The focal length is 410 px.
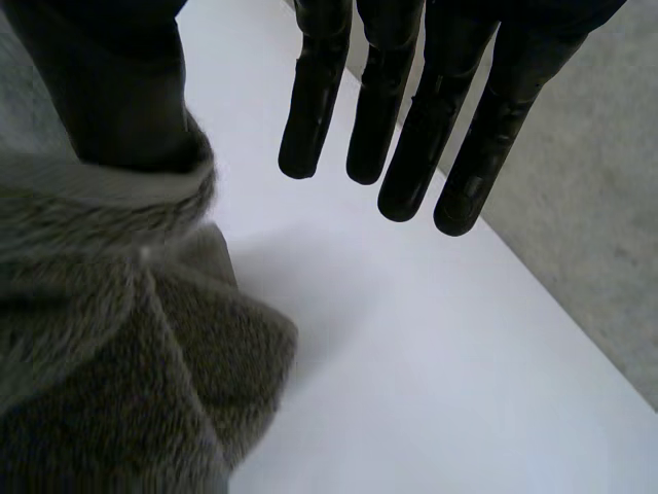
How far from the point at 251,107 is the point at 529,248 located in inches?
17.34

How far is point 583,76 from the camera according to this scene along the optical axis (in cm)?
50.6

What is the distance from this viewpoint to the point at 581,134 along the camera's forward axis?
1.715 feet

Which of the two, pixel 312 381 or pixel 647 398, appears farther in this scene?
pixel 647 398

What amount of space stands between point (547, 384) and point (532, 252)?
234mm

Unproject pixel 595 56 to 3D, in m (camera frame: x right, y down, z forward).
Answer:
(0.333, -0.231, 0.494)

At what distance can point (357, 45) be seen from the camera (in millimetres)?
662

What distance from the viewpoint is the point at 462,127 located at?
0.602 m

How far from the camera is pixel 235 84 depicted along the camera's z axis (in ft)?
1.493

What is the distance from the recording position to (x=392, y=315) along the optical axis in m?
0.349

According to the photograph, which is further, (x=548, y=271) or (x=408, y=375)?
(x=548, y=271)

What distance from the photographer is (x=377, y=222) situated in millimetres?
436

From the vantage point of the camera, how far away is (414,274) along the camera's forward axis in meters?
0.410

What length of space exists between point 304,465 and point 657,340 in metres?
0.550

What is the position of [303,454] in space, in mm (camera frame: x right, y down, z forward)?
(-12, 118, 226)

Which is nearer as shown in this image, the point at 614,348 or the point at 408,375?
the point at 408,375

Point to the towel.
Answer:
(104, 341)

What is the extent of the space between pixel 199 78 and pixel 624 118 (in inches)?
19.89
